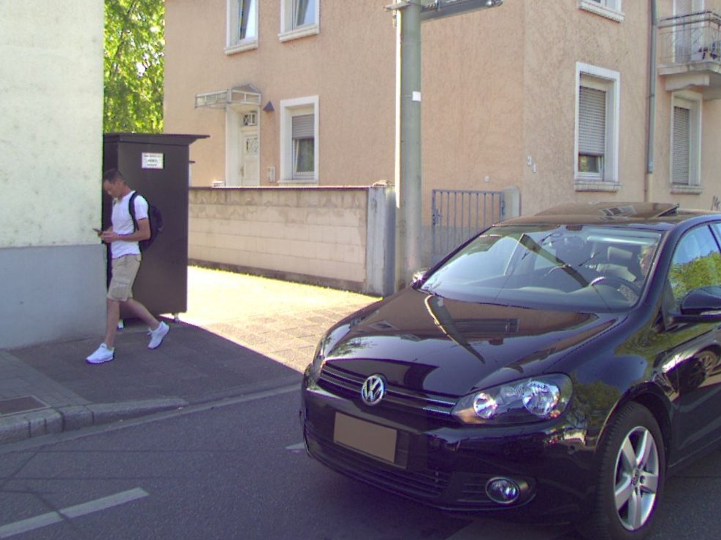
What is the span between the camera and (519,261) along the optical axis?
5374mm

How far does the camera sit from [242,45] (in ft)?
56.9

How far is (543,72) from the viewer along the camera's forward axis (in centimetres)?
1260

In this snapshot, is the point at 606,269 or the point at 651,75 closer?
the point at 606,269

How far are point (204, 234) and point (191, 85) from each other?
763 cm

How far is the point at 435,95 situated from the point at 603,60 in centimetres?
333

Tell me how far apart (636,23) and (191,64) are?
11.0m

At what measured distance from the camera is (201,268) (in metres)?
12.6

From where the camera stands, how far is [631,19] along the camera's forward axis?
48.2 feet

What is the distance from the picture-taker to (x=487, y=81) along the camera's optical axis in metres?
12.7

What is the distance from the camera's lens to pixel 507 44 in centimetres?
1240

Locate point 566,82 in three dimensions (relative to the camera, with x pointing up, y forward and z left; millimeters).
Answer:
(3229, 13124, -3634)

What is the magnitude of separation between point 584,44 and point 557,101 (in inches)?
57.7

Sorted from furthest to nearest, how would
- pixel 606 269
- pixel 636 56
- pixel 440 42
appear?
pixel 636 56 → pixel 440 42 → pixel 606 269

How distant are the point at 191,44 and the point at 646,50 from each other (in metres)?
11.3

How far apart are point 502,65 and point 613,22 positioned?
3.16m

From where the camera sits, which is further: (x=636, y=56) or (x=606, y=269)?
(x=636, y=56)

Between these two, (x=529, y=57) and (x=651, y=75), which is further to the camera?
(x=651, y=75)

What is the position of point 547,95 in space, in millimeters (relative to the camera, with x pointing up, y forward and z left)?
(2904, 12720, -3204)

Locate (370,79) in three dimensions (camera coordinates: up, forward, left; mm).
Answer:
(3731, 14595, -196)

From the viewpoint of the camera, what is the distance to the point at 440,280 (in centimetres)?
489

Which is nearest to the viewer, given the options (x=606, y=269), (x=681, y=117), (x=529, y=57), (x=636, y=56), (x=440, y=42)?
(x=606, y=269)

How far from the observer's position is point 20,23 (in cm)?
622
